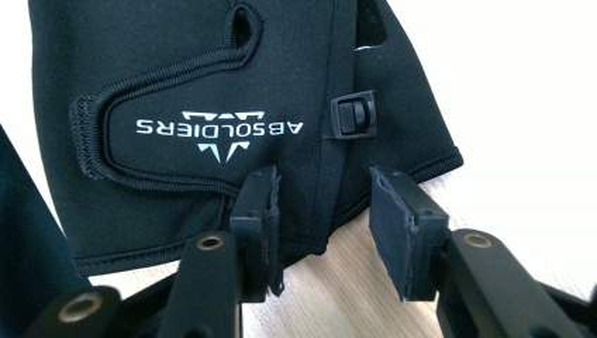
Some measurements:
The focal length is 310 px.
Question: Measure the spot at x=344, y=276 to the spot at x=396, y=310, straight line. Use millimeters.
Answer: 22 millimeters

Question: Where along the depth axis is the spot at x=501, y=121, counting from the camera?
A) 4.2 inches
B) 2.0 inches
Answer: A

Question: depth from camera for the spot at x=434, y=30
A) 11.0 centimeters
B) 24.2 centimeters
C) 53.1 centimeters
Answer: A

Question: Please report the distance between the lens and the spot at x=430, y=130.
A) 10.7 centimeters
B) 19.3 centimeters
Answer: A

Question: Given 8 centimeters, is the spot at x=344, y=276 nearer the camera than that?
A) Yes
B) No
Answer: B

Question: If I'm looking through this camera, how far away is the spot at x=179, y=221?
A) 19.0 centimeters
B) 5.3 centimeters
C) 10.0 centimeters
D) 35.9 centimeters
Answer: C

